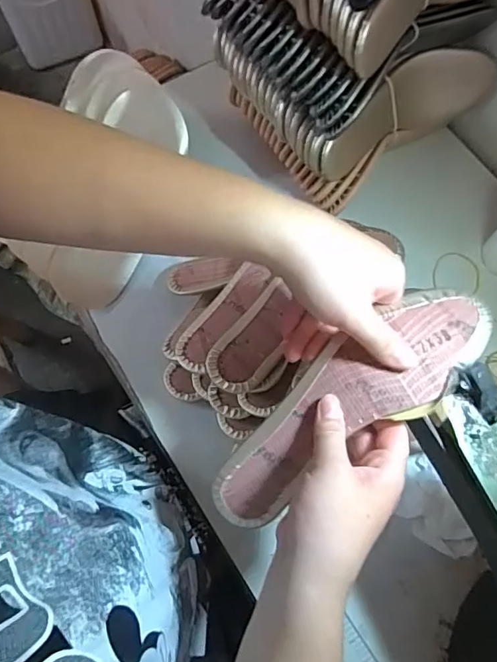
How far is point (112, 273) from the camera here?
566 millimetres

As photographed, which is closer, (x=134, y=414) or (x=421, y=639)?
(x=421, y=639)

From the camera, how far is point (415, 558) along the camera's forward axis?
45.7 centimetres

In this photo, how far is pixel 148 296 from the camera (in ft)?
1.99

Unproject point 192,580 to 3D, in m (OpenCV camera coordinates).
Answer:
(-0.047, 0.215, 0.406)

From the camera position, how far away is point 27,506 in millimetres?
245

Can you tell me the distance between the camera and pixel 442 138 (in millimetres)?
627

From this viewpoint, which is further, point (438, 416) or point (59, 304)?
point (59, 304)

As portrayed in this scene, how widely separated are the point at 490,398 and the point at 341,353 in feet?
0.35

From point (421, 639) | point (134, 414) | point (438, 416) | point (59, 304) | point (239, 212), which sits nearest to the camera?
point (239, 212)

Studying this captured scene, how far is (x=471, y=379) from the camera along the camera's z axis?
0.33 meters

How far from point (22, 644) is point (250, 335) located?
0.30 meters

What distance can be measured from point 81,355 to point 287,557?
1185 mm

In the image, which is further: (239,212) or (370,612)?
(370,612)

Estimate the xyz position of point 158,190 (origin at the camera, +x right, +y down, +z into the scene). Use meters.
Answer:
(-0.050, -0.077, 0.282)

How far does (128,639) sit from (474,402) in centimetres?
25.8

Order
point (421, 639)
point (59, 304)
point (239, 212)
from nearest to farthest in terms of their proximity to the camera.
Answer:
point (239, 212), point (421, 639), point (59, 304)

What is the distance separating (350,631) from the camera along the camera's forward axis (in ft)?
1.43

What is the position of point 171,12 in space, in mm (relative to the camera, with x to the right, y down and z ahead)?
(-190, -790, 1293)

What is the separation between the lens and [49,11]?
1546mm

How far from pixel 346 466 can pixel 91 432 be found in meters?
0.20

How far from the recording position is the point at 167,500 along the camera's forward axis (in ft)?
1.47

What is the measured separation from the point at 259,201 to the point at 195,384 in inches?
10.71
